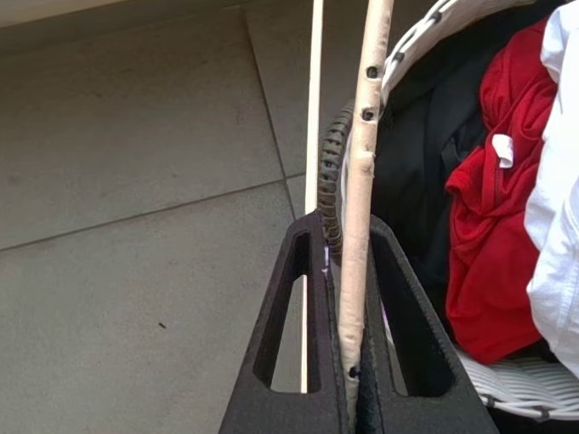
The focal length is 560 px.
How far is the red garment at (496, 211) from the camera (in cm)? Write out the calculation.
Real size: about 25.6 cm
Endpoints: (486, 363), (507, 45)
Apparent size = sqrt((507 - 486)^2 + (363 - 45)^2) = 319 px
Depth = focal length * real size / apparent size = 560 * 25.6 / 319 = 44.9 cm
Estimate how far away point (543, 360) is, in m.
0.488
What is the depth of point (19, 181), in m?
0.702
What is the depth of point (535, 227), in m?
0.366
